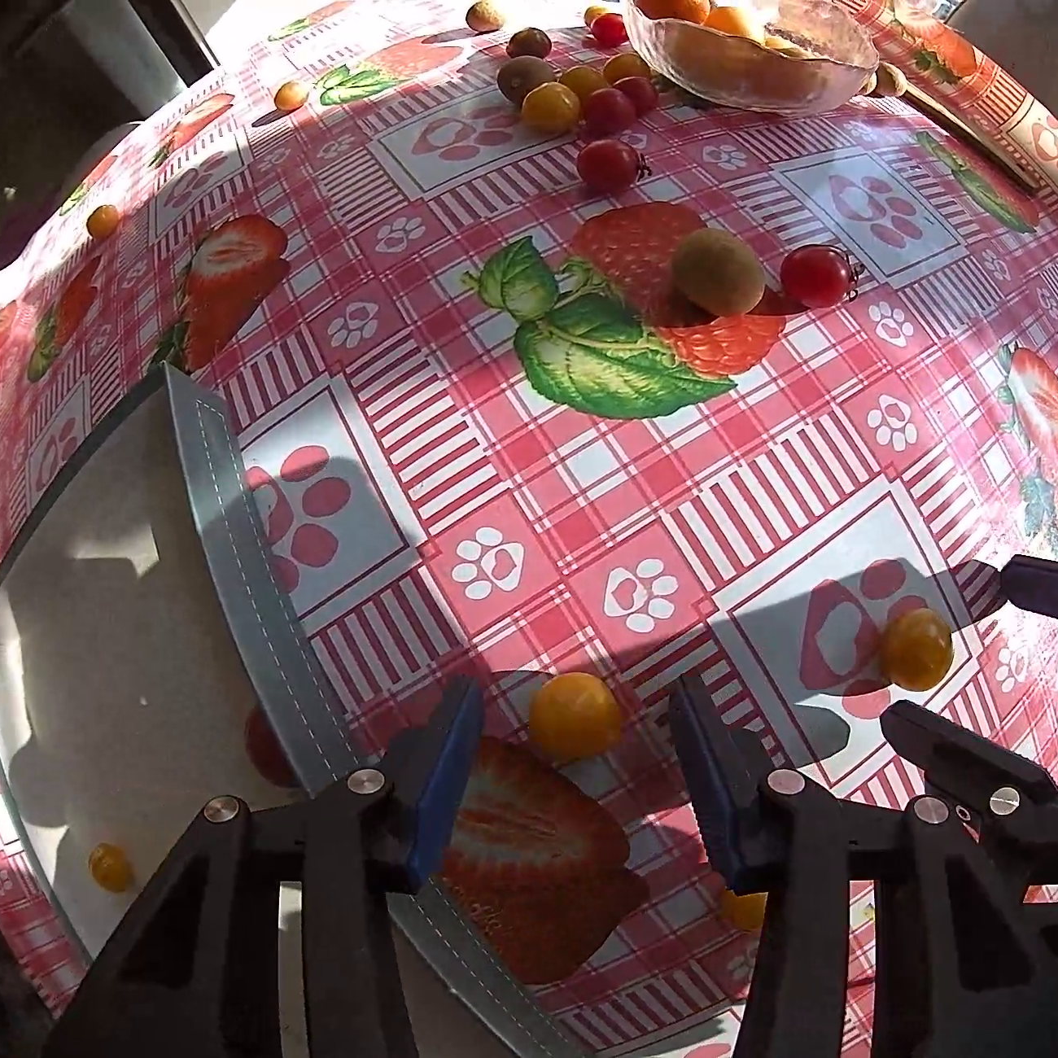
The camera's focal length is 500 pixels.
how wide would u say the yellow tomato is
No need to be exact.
2 cm

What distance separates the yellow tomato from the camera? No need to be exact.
11 cm

